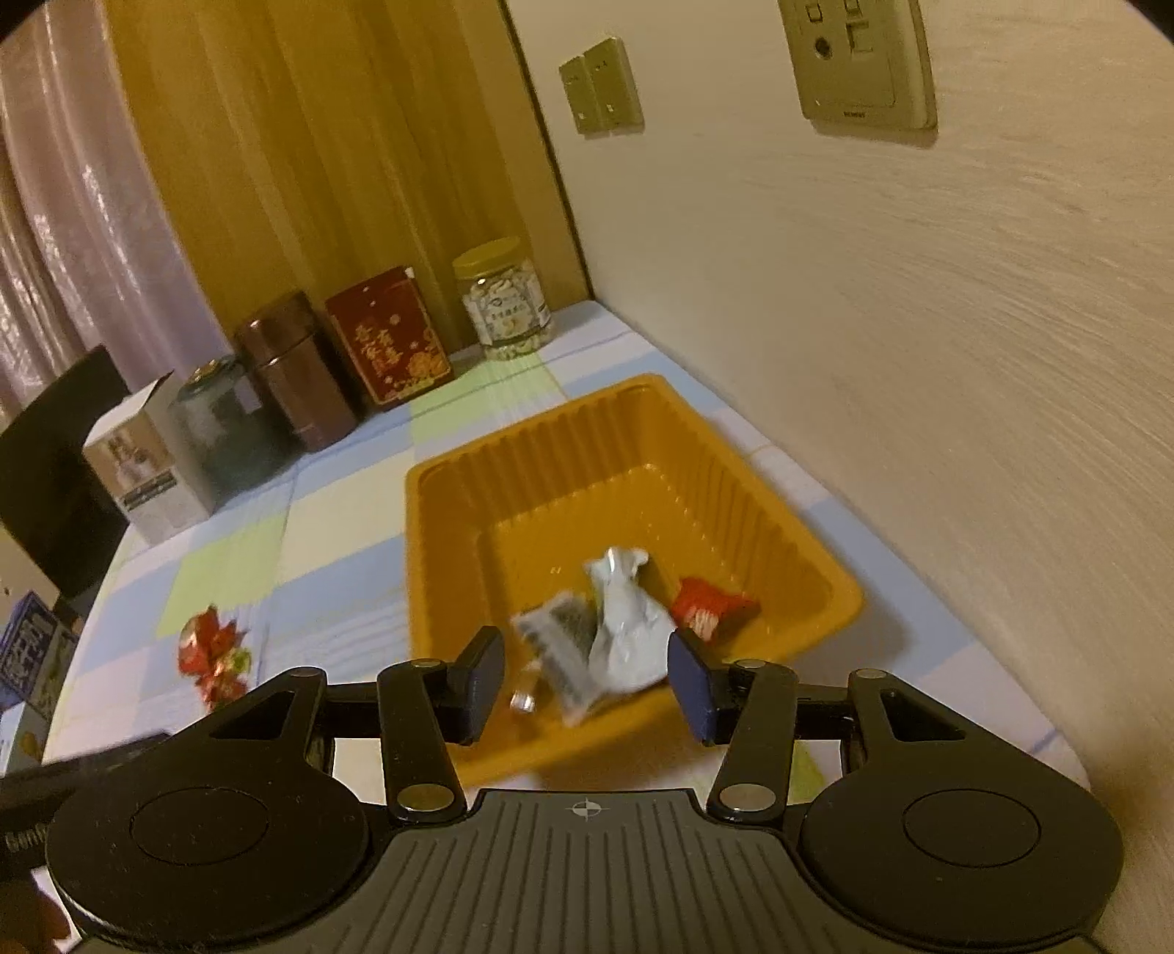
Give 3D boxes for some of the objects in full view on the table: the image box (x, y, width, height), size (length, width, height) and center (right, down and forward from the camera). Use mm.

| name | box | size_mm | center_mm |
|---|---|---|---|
| red candy wrapper | [670, 578, 89, 64] | [42, 39, 27] | [71, 79, 298] |

